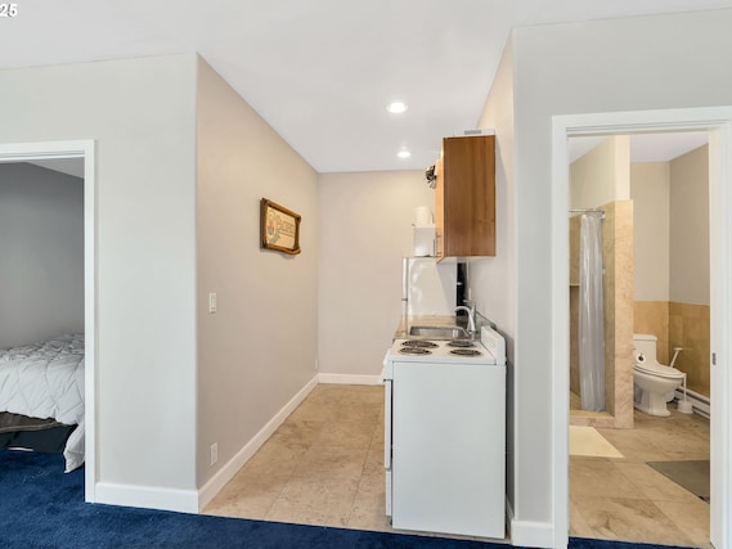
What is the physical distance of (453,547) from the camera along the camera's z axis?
1.89m

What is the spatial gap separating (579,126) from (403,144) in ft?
6.58

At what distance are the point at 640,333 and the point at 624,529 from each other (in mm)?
2724

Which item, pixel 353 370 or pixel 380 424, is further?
pixel 353 370

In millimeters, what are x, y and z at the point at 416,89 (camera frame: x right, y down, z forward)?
(333, -1223, 2569)

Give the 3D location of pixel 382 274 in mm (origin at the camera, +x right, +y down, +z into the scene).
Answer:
(204, 1, 4658)

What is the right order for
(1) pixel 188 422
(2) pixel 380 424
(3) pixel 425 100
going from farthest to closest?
(2) pixel 380 424, (3) pixel 425 100, (1) pixel 188 422

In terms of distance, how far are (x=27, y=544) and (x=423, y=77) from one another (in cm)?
330

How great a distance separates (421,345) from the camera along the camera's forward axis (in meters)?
2.38

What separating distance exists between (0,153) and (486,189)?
2.88 metres

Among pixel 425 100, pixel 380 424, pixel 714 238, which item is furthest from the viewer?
pixel 380 424

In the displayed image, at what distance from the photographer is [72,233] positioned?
186 inches

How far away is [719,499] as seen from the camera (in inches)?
70.6

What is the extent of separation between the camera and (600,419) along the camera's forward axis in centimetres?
337

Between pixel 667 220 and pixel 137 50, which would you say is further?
pixel 667 220

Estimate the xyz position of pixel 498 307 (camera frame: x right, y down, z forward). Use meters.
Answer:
(0.82, 0.21, 2.39)

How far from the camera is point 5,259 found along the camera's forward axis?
404cm

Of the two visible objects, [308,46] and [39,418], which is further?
[39,418]

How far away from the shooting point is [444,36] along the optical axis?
1995mm

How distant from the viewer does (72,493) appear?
7.80 ft

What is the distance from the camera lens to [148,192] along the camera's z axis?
2.21 meters

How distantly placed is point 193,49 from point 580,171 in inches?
144

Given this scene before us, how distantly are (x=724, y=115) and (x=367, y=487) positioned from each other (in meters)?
2.71
